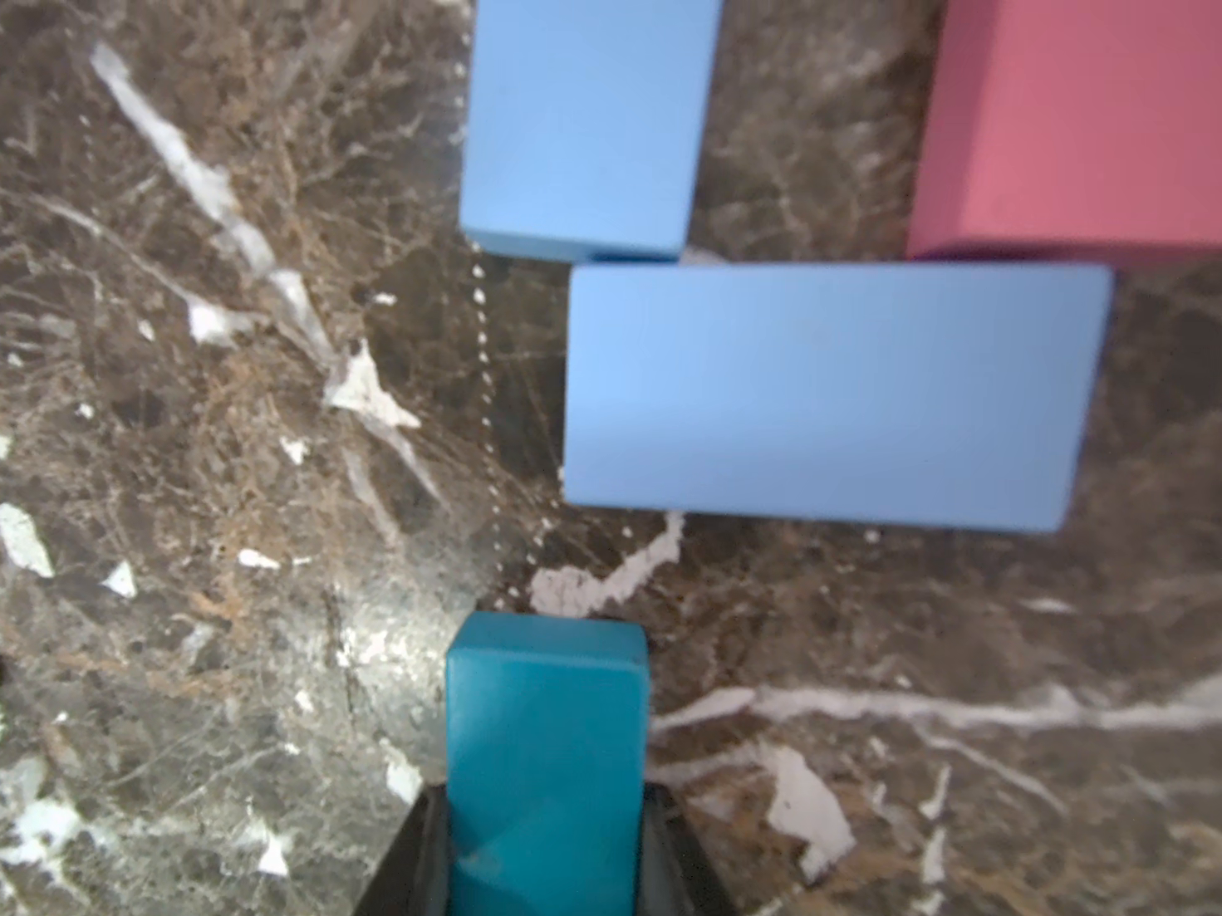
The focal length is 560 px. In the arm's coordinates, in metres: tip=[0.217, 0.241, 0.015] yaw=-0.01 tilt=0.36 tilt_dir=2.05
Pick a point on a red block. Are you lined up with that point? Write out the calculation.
Red block: pixel (1107, 112)
Spot straight below the gripper: (543, 818)
Gap right in the picture ≈ 0.062 m
Gap up in the picture ≈ 0.094 m
Picture right, in the arm's axes = (cos(yaw), sin(yaw)) = (cos(-0.01), sin(-0.01)) = (1.000, -0.010)
Picture up, in the arm's axes = (-sin(yaw), cos(yaw)) = (0.010, 1.000)
Move = gap right × picture right + gap up × picture up = 0.062 × (1.000, -0.010) + 0.094 × (0.010, 1.000) = (0.063, 0.093) m
Goal = tip + move = (0.217, 0.241) + (0.063, 0.093) = (0.280, 0.334) m
Length of the move = √(0.063² + 0.093²) = 0.112 m
Lined up (within 0.02 m)? 0.112 ≥ 0.02, so no
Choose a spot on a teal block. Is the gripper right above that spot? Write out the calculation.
Teal block: pixel (548, 683)
Spot straight below the gripper: (543, 818)
Gap right in the picture ≈ 0.003 m
Gap up in the picture ≈ 0.027 m
Picture right, in the arm's axes = (cos(yaw), sin(yaw)) = (cos(-0.01), sin(-0.01)) = (1.000, -0.010)
Picture up, in the arm's axes = (-sin(yaw), cos(yaw)) = (0.010, 1.000)
Move = gap right × picture right + gap up × picture up = 0.003 × (1.000, -0.010) + 0.027 × (0.010, 1.000) = (0.003, 0.027) m
Goal = tip + move = (0.217, 0.241) + (0.003, 0.027) = (0.220, 0.268) m
Length of the move = √(0.003² + 0.027²) = 0.027 m
Lined up (within 0.02 m)? 0.027 ≥ 0.02, so no
